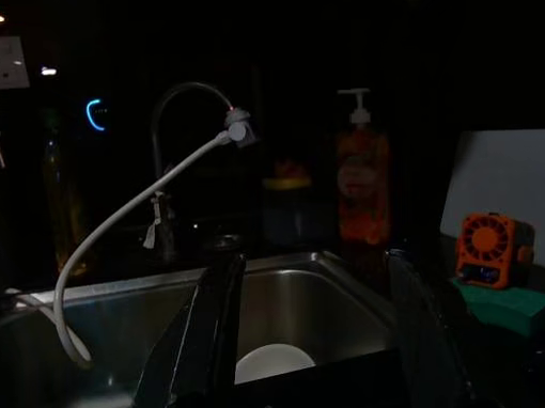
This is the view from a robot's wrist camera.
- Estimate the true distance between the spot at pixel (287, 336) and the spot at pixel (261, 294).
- 8.6 centimetres
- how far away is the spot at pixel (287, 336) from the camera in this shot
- 73.6 centimetres
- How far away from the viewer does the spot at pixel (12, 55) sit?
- 71.8 centimetres
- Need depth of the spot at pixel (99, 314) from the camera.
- 69.0 centimetres
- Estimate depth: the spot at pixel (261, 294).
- 74.3 centimetres
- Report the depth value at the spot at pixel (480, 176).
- 71.7 centimetres
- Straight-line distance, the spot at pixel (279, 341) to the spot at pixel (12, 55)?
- 65.6 centimetres
